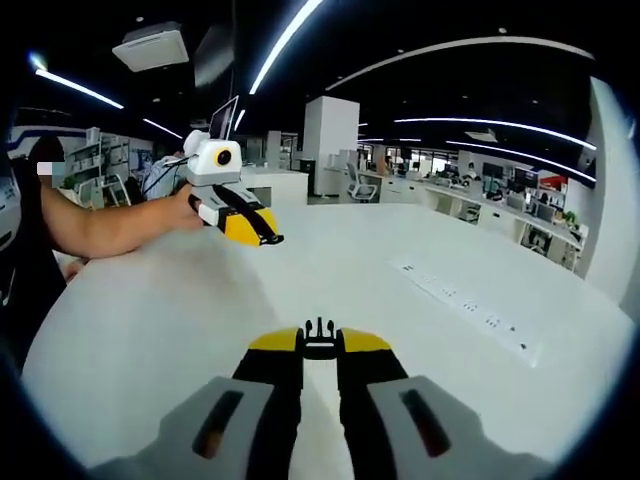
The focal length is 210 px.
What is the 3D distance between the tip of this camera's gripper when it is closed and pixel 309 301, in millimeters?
138

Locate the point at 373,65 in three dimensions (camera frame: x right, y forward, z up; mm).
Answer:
(888, 2507, 2861)

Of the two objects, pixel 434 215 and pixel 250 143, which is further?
pixel 250 143

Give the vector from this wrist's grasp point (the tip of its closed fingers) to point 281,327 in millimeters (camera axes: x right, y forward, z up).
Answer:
(-52, 83, -38)

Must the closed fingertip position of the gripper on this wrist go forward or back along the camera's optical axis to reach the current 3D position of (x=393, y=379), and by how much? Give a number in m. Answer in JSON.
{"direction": "back", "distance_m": 0.059}

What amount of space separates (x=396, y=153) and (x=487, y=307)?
18.692 ft

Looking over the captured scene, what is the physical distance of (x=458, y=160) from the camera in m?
4.424

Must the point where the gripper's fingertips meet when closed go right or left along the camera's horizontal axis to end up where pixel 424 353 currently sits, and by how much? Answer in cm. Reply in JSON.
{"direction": "right", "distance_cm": 10.0}

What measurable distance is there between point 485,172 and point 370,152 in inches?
121.42

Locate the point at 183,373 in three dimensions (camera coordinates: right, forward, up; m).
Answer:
(-0.118, 0.129, -0.116)

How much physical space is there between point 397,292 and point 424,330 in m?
0.086

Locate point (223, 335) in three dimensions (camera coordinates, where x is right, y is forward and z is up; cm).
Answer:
(-9.8, 18.5, -9.7)

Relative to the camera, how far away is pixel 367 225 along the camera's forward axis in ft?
1.916

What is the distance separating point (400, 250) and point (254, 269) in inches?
11.75

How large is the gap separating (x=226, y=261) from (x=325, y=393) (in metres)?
0.269

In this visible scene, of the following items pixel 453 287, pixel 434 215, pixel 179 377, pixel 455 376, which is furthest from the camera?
pixel 434 215

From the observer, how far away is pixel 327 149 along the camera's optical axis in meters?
4.329

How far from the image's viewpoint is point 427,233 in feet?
1.861

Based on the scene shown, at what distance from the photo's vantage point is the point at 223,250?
0.373 meters

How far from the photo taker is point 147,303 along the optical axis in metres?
0.196

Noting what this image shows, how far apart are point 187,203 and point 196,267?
0.105m

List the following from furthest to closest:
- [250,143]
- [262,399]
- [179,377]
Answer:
[250,143] > [179,377] > [262,399]

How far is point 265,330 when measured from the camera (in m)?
0.203

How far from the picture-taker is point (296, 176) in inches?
80.24

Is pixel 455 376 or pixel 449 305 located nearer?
pixel 455 376

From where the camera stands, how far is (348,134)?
437.3cm
